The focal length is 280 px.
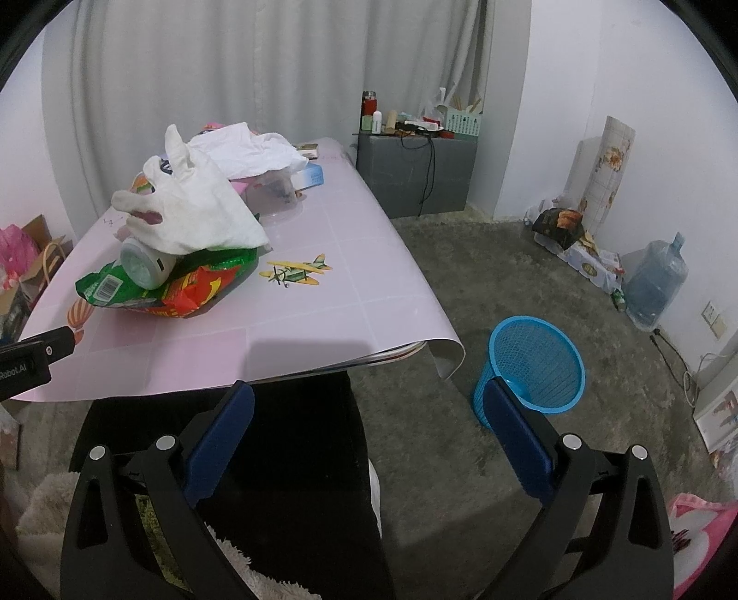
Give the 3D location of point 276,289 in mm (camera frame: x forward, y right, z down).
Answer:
(259, -86, -13)

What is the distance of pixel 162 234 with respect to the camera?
197 millimetres

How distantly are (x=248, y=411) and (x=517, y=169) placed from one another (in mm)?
1540

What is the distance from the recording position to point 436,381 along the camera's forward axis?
0.72m

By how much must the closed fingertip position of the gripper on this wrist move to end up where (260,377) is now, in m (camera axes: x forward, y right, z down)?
(0.065, -0.080, 0.018)

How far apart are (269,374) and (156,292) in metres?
0.16

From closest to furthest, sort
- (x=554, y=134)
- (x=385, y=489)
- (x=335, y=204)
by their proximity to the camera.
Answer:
(x=335, y=204), (x=385, y=489), (x=554, y=134)

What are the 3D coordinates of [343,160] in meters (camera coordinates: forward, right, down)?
(0.556, -0.050, -0.309)

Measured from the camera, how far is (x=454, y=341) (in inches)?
9.09

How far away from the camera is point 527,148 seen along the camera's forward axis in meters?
1.10

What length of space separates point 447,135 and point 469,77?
1.548ft

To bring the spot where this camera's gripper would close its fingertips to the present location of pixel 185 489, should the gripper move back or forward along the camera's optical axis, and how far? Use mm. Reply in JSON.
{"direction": "back", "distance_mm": 80}

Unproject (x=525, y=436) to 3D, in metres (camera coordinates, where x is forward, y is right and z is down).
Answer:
(0.068, 0.048, 0.040)

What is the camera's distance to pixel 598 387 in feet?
2.21

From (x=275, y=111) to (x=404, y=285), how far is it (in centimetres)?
110.1

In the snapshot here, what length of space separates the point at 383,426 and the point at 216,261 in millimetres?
542

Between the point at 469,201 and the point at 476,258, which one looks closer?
the point at 476,258

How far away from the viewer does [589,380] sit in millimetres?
696

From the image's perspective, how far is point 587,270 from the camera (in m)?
1.06

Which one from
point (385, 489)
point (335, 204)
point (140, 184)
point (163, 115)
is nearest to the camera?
point (140, 184)

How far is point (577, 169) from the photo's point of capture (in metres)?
1.19

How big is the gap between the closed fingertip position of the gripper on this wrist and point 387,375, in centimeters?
62.8

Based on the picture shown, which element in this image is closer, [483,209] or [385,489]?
[385,489]

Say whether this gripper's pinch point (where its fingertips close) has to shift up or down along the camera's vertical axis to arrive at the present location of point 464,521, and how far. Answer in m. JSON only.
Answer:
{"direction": "down", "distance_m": 0.444}

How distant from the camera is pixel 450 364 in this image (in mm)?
260

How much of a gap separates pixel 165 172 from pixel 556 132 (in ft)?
5.45

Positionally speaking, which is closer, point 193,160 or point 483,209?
point 193,160
